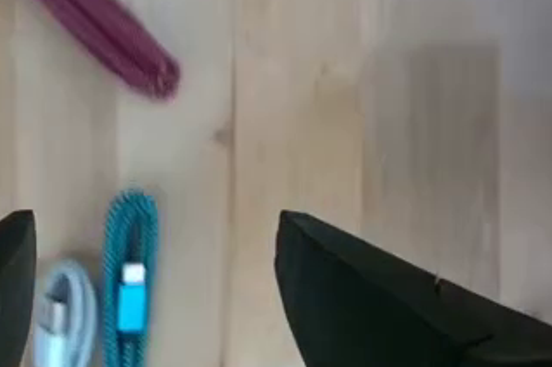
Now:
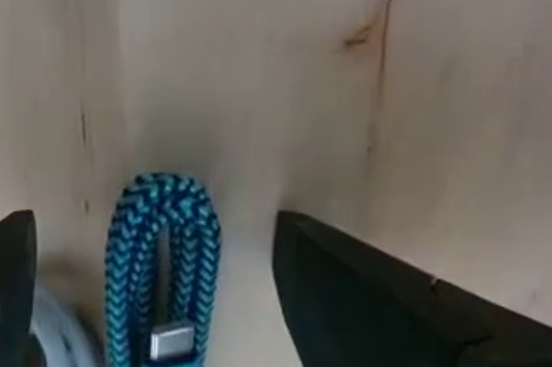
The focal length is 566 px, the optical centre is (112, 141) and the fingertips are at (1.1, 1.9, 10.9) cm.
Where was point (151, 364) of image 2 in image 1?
[124, 285]
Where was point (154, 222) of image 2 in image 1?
[131, 214]
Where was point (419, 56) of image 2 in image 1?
[248, 145]
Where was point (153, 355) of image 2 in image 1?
[124, 280]
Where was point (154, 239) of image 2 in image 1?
[131, 225]
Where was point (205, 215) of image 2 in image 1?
[152, 209]
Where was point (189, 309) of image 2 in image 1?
[144, 257]
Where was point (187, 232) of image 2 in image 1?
[144, 218]
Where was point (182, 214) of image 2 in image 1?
[142, 209]
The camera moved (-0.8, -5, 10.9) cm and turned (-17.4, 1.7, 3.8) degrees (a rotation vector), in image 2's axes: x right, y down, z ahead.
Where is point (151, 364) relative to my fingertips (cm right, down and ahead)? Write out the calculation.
In image 1: (124, 285)
Lens distortion: small
Corrected for the turn = (124, 285) rotated by (17.4, -1.7, -3.8) degrees = (111, 110)
Parallax in y = 110 − 364 = -254 px
Pixels from centre = 110 − 141 = -31 px
Depth = (focal length × move down − pixels from centre × move ahead) / parallax = (566 × (-5) − (-31) × 10.9) / (-254) = (-2830 − (-337.9)) / (-254) = -2492.1 / (-254) = 9.8 cm
Right of the camera = (x − centre x) × depth / focal length = (151 − 112) × 9.8 / 566 = 0.7 cm
Down from the camera = (y − centre y) × depth / focal length = (364 − 141) × 9.8 / 566 = 3.9 cm
From the fingertips = (right, down, depth) − fingertips = (0.7, 3.9, 9.8) − (1.1, 1.9, 10.9) = (-0.4, 2.0, -1.1) cm
Between the fingers? maybe
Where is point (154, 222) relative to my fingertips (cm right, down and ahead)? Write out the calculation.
In image 1: (131, 214)
Lens distortion: small
Corrected for the turn = (131, 214) rotated by (17.4, -1.7, -3.8) degrees = (113, 40)
Parallax in y = 40 − 222 = -182 px
Pixels from centre = 40 − 141 = -101 px
Depth = (focal length × move down − pixels from centre × move ahead) / parallax = (566 × (-5) − (-101) × 10.9) / (-182) = (-2830 − (-1100.9)) / (-182) = -1729.1 / (-182) = 9.5 cm
Right of the camera = (x − centre x) × depth / focal length = (154 − 112) × 9.5 / 566 = 0.7 cm
Down from the camera = (y − centre y) × depth / focal length = (222 − 141) × 9.5 / 566 = 1.4 cm
From the fingertips = (right, down, depth) − fingertips = (0.7, 1.4, 9.5) − (1.1, 1.9, 10.9) = (-0.4, -0.5, -1.4) cm
Between the fingers? yes
